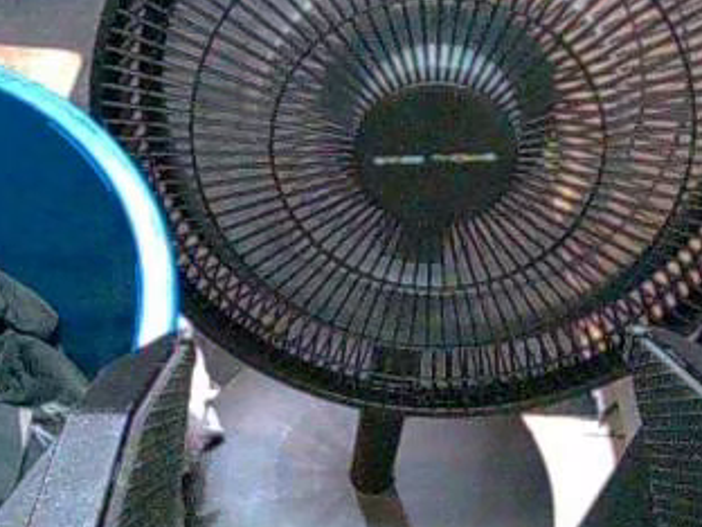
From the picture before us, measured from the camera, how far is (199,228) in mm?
472

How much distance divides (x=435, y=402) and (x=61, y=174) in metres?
0.248

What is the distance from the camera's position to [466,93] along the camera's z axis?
42.8cm

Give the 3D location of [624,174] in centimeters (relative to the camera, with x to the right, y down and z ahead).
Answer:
(13.5, -4.4, 45.2)

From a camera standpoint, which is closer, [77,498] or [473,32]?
[77,498]

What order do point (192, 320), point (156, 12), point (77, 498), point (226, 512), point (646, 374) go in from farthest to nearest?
1. point (226, 512)
2. point (192, 320)
3. point (156, 12)
4. point (646, 374)
5. point (77, 498)

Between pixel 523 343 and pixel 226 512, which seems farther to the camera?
pixel 226 512

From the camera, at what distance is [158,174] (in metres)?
0.457

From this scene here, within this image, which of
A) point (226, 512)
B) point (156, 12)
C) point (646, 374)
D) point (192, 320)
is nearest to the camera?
point (646, 374)

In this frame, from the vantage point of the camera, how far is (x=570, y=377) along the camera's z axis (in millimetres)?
508

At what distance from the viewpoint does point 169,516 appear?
103 millimetres

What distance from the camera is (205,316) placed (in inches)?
19.39

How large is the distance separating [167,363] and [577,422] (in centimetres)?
84.6

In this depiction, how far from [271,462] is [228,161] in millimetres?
430

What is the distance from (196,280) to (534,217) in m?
0.179

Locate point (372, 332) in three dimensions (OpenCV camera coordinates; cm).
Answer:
(1.2, 3.7, 50.5)

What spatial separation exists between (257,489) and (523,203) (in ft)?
1.459

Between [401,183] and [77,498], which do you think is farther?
[401,183]

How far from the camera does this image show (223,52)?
0.428 meters

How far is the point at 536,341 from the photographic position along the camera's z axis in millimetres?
501

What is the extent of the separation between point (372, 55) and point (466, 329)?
0.535ft

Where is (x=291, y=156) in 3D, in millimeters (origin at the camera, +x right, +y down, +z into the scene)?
(-29, -54, 450)

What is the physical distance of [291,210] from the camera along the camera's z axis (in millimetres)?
465
